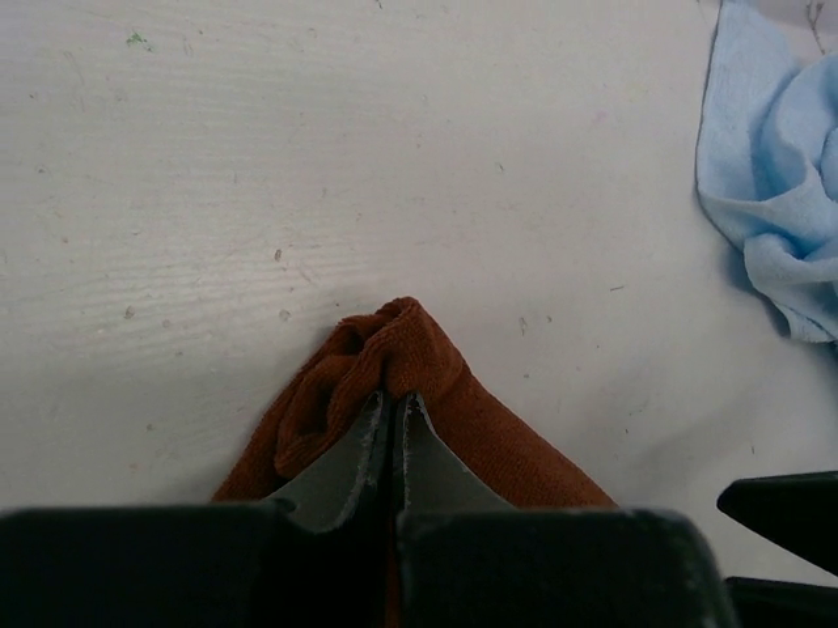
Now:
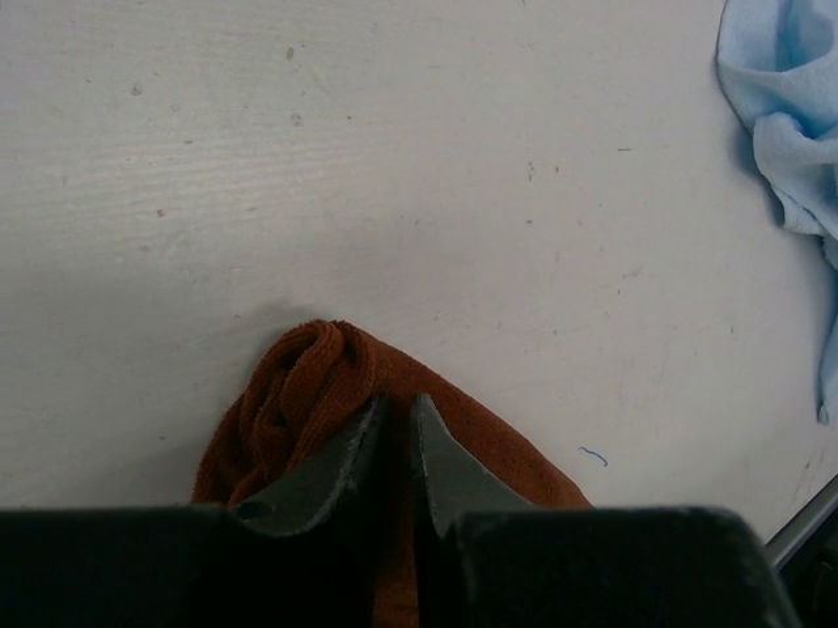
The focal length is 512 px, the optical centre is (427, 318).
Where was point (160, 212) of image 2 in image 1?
[148, 426]
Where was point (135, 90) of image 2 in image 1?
[126, 312]
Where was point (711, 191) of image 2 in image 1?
[710, 313]
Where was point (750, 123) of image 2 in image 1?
[740, 244]
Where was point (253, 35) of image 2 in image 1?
[241, 243]
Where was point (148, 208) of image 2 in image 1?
[136, 424]
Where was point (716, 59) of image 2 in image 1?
[697, 190]
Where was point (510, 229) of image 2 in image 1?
[506, 386]
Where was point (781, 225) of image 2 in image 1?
[787, 336]
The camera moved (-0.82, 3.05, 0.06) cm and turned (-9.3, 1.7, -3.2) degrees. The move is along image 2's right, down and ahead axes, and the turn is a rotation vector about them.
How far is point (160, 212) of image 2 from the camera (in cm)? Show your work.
Same point in image 1: (148, 426)
Lens distortion: small
Corrected for the turn = (148, 426) rotated by (9.3, -1.7, 3.2) degrees = (130, 326)
Parallax in y = 326 - 212 = 114 px
Pixels from centre = 326 - 318 = 8 px
Depth = (focal length × move down - pixels from centre × move ahead) / parallax = (512 × 3.05 - 8 × 0.06) / 114 = (1561.6 - 0.48) / 114 = 1561.12 / 114 = 13.7 cm
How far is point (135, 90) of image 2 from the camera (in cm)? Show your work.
Same point in image 1: (126, 312)
Lens distortion: small
Corrected for the turn = (126, 312) rotated by (9.3, -1.7, 3.2) degrees = (103, 209)
Parallax in y = 209 - 90 = 119 px
Pixels from centre = 209 - 318 = -109 px
Depth = (focal length × move down - pixels from centre × move ahead) / parallax = (512 × 3.05 - (-109) × 0.06) / 119 = (1561.6 - (-6.54)) / 119 = 1568.14 / 119 = 13.2 cm
